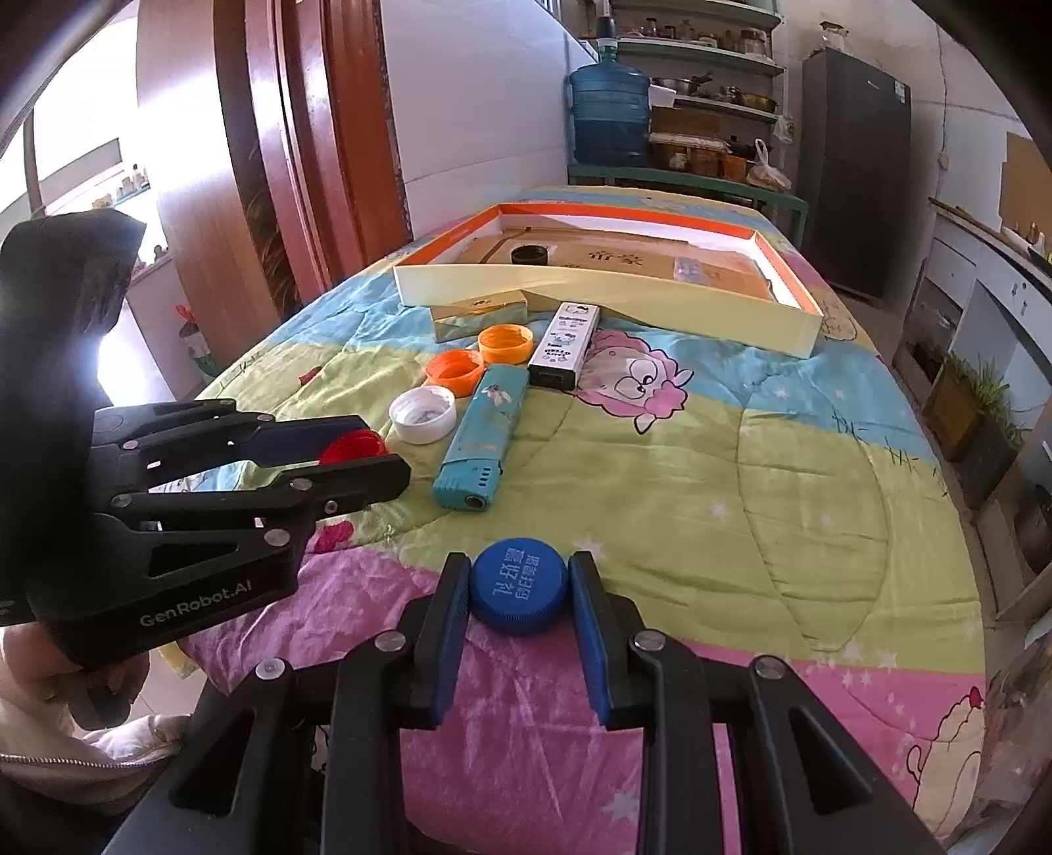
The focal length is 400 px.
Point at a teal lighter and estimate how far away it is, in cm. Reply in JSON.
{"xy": [480, 438], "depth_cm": 16.3}
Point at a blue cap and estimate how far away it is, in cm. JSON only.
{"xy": [520, 586], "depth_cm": 10.8}
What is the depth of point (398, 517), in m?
0.150
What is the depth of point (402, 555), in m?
0.138
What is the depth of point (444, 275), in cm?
25.5
